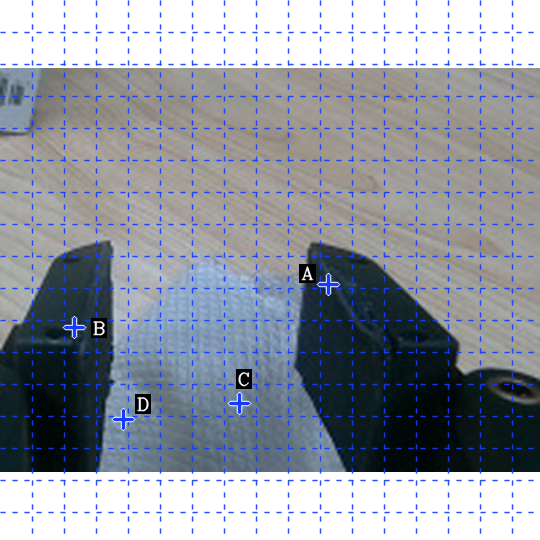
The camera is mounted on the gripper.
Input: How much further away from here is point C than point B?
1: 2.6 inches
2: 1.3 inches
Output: 1: 2.6 inches
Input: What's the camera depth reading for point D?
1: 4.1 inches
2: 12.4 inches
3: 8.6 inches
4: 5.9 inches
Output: 4: 5.9 inches
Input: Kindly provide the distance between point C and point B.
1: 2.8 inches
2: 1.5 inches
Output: 1: 2.8 inches
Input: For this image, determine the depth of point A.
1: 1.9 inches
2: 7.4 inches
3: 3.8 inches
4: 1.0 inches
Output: 3: 3.8 inches
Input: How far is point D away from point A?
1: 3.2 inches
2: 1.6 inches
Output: 1: 3.2 inches
